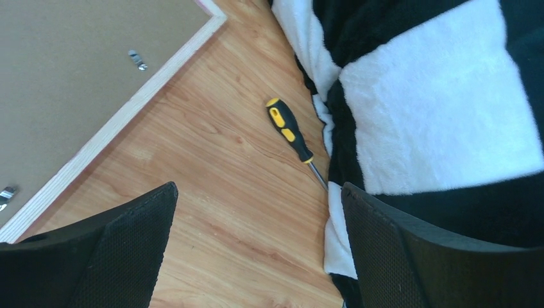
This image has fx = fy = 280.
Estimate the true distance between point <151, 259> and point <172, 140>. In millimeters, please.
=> 217
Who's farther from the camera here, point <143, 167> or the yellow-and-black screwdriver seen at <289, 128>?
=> yellow-and-black screwdriver seen at <289, 128>
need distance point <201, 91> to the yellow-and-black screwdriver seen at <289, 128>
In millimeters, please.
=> 123
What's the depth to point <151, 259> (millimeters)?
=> 117
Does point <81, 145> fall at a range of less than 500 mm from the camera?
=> yep
